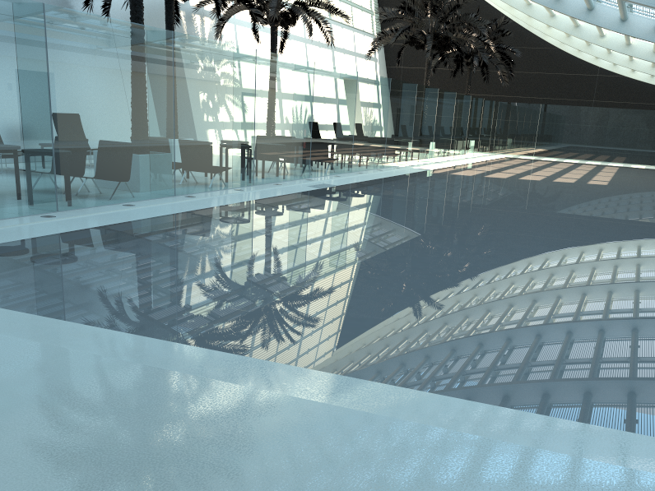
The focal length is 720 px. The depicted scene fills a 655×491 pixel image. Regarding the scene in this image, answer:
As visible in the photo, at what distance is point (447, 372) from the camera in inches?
186

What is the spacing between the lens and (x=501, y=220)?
12.7 meters

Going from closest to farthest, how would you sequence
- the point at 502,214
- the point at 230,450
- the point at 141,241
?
the point at 230,450 → the point at 141,241 → the point at 502,214

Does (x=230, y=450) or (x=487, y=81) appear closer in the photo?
(x=230, y=450)

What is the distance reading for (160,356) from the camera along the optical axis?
4.68 meters

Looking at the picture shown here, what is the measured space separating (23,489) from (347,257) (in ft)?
19.5

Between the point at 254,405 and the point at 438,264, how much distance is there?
4.91 m

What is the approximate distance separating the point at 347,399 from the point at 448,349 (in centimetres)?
138

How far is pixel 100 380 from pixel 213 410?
80cm

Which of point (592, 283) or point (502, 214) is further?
point (502, 214)

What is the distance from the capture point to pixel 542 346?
543 centimetres

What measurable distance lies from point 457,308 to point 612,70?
35287mm

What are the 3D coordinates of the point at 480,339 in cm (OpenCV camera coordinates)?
(120, 73, 553)

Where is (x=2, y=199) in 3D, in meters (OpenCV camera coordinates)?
(-4.13, -0.56, 9.42)

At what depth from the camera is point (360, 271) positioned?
306 inches

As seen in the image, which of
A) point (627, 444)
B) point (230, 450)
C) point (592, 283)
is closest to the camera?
point (230, 450)

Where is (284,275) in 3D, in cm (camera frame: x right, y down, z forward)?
(-44, 31, 736)

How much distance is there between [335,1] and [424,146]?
1281 cm

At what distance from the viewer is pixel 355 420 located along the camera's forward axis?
3746 millimetres

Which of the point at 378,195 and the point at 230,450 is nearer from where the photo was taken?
the point at 230,450

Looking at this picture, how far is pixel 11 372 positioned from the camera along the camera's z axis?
418 centimetres

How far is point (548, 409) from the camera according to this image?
13.6ft

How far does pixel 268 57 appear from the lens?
1555 cm
